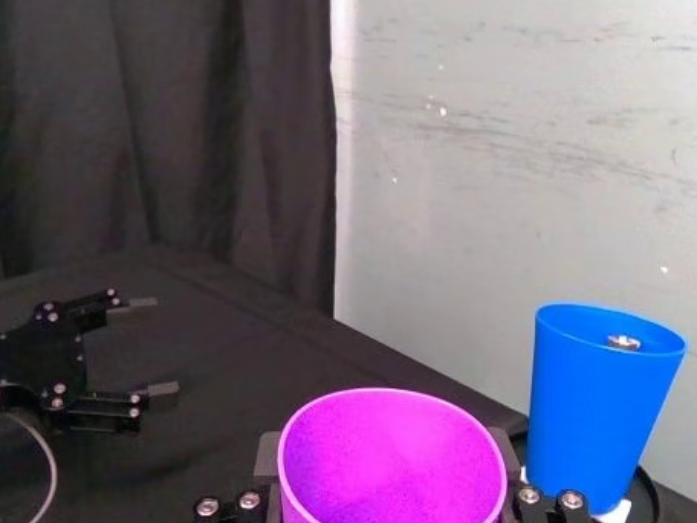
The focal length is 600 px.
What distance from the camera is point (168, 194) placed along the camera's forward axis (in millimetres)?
869

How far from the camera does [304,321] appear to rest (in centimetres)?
65.4

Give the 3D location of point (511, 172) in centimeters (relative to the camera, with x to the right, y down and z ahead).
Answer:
(21.2, -11.7, 78.6)

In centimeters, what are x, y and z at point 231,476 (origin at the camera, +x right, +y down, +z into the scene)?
(-8.5, 15.6, 43.6)

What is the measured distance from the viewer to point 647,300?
0.702m

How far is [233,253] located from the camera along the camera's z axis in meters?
0.965

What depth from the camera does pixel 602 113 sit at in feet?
2.230

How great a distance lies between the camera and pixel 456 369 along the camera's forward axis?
95.2cm

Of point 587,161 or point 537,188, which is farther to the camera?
point 537,188

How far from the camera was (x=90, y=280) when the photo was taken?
75.4 cm

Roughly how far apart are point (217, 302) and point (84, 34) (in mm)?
369

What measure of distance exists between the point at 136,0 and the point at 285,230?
39.6 centimetres

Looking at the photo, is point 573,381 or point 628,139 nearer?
point 573,381

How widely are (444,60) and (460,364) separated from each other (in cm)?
45.4

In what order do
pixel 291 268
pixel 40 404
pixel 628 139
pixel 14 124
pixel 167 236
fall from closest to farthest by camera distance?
1. pixel 40 404
2. pixel 628 139
3. pixel 14 124
4. pixel 167 236
5. pixel 291 268

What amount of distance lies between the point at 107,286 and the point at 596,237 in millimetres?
597

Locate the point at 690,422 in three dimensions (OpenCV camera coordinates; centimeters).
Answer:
(39.9, 18.8, 70.5)

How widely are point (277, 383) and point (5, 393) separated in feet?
0.814

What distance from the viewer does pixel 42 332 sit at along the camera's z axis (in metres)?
0.372

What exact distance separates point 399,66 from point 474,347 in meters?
0.430

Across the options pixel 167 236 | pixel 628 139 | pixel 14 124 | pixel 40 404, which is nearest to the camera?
pixel 40 404

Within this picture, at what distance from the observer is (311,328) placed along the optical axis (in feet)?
2.111

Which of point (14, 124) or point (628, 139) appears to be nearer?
point (628, 139)
